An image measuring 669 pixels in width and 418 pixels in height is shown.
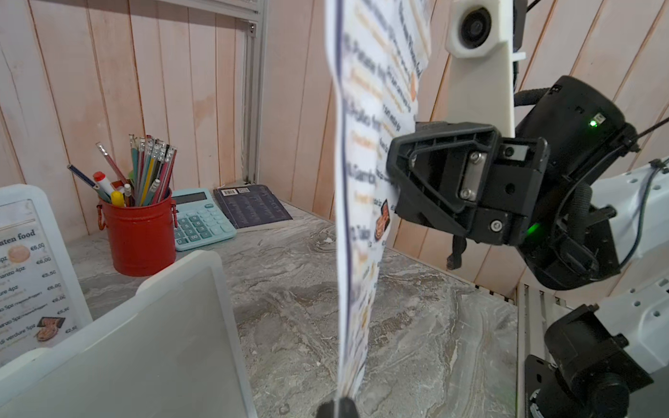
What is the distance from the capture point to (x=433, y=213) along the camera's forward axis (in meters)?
0.185

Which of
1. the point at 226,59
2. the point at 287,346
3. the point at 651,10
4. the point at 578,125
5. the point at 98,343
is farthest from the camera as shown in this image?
the point at 226,59

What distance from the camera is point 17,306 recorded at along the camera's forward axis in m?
0.262

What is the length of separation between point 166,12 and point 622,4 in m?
0.755

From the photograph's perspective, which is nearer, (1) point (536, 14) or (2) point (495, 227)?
(2) point (495, 227)

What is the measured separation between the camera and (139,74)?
0.606 metres

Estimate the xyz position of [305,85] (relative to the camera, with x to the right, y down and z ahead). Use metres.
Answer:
(-0.069, -0.272, 0.785)

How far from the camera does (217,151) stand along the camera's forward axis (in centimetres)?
82.0

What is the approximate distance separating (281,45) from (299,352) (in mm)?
655

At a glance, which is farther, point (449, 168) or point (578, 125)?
point (578, 125)

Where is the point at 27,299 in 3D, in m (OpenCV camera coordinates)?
(-0.258, 0.072, 0.267)

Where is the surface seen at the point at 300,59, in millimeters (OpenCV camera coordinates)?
(-81, -323, 773)

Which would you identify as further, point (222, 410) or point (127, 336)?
point (222, 410)

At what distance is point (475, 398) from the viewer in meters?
0.409

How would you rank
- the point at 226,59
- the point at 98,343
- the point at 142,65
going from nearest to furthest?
the point at 98,343 → the point at 142,65 → the point at 226,59

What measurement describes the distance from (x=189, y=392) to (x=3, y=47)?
0.519 m

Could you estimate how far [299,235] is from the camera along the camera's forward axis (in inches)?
26.90

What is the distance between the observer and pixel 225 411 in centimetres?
25.7

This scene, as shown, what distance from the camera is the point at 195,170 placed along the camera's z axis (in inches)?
30.36

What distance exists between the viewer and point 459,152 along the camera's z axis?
7.14 inches

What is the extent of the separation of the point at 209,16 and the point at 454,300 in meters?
0.728

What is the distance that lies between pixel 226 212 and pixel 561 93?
1.989 ft

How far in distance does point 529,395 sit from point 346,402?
461mm
